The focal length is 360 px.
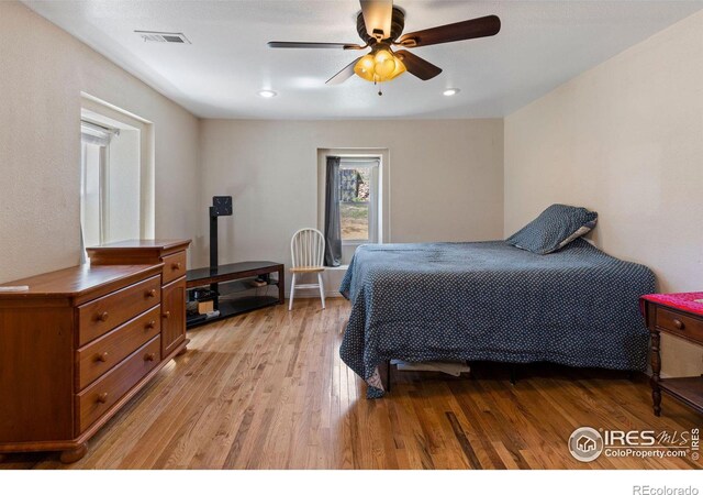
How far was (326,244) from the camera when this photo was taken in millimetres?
4746

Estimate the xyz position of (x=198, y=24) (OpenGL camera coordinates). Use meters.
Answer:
(-0.93, 1.35, -2.16)

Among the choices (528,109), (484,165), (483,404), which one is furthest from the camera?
(484,165)

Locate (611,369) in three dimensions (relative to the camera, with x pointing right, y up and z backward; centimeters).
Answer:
(164, -76, -224)

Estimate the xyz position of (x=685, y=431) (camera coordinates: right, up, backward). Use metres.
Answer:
(1.66, -0.91, -1.76)

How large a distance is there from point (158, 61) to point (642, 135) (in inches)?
137

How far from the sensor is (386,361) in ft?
7.35

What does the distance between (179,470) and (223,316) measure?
7.58 ft

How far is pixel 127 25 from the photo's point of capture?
2168mm

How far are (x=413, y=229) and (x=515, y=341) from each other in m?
2.61

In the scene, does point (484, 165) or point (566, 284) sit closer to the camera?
point (566, 284)

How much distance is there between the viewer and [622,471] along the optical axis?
1.48 meters

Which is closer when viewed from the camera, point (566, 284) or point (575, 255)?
point (566, 284)

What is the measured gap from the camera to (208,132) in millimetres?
4477

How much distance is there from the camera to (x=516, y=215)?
422cm

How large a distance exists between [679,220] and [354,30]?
7.55ft

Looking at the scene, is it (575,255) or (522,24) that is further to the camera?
(575,255)

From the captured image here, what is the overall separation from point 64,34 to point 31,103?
1.93ft

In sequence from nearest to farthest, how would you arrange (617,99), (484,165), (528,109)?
1. (617,99)
2. (528,109)
3. (484,165)

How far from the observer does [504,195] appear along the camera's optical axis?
179 inches

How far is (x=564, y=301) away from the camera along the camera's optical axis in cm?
213

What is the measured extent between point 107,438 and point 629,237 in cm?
341

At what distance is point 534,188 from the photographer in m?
3.79
